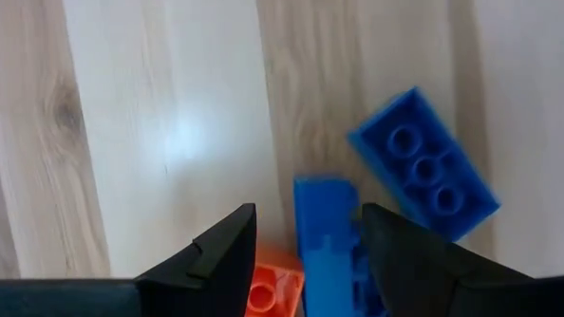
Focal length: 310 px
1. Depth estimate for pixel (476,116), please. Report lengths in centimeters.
15.3 centimeters
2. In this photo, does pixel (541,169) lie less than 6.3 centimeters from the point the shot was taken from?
No
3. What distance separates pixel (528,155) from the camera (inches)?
6.1 inches
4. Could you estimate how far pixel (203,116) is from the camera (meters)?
0.146 meters
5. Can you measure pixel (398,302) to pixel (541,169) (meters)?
0.131 meters
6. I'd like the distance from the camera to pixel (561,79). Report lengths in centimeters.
15.4 centimeters
